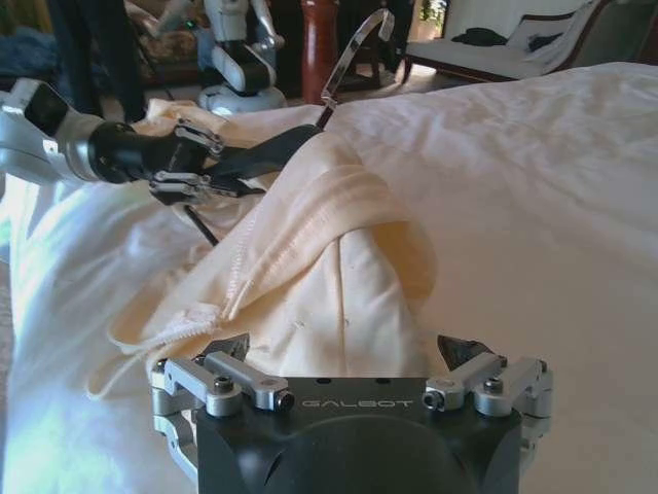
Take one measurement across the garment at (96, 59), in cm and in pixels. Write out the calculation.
Actual span ≈ 37.2 cm
Opposite edges: (64, 67), (135, 50)
Apparent span = √((135 - 64)² + (67 - 50)²) = 73 px
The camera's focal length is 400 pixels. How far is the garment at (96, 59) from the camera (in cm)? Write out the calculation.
Distance = focal length × actual span / apparent span = 400 × 37.2 / 73 = 203.8 cm
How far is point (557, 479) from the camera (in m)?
0.24
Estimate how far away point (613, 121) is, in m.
0.84
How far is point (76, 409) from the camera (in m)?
0.30
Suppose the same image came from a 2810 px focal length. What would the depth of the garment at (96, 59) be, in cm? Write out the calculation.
Distance = focal length × actual span / apparent span = 2810 × 37.2 / 73 = 1431.9 cm
